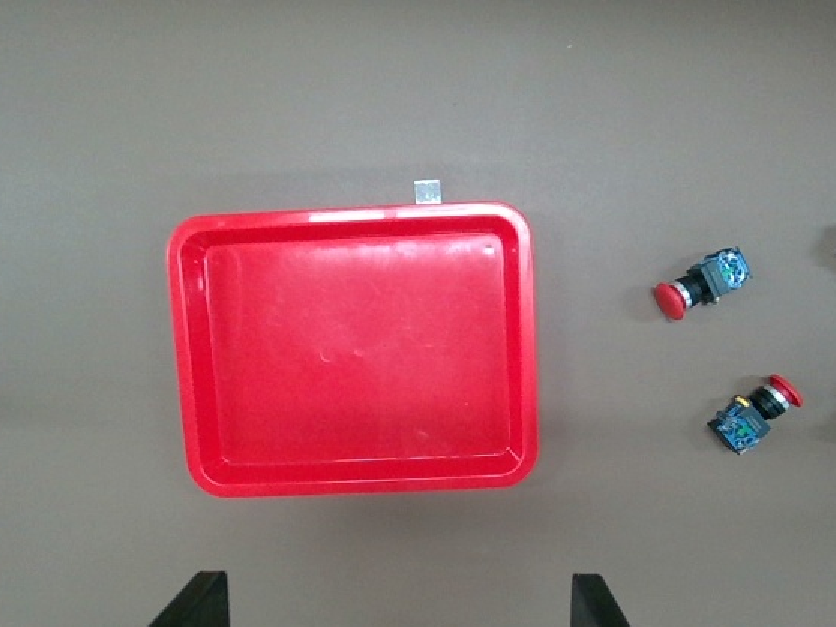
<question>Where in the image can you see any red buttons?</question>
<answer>column 703, row 284</answer>
